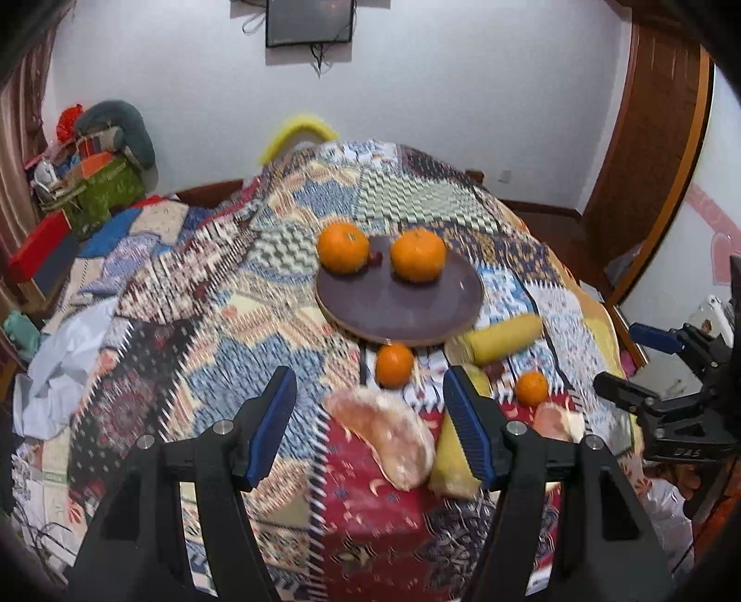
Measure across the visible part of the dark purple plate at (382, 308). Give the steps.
Actual size ≈ 18.7 cm
Edge pixels: (317, 276), (479, 308)
Size in pixels = √((479 − 317)² + (308 − 276)²) = 165 px
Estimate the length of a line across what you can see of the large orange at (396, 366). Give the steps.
Actual size ≈ 3.2 cm
Edge pixels: (375, 364), (412, 368)
Size in pixels = √((412 − 375)² + (368 − 364)²) = 37 px
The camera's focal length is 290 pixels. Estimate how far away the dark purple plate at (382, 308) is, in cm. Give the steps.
Depth = focal length × actual size / size in pixels = 290 × 18.7 / 165 = 32.9 cm
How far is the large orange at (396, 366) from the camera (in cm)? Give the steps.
Depth = focal length × actual size / size in pixels = 290 × 3.2 / 37 = 25.1 cm
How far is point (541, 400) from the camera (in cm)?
21.8
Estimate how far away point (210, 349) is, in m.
0.232
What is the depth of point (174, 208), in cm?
76.1
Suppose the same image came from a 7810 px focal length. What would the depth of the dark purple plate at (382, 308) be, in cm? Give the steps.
Depth = focal length × actual size / size in pixels = 7810 × 18.7 / 165 = 885.1 cm
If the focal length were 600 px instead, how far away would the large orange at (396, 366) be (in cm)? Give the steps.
Depth = focal length × actual size / size in pixels = 600 × 3.2 / 37 = 51.9 cm
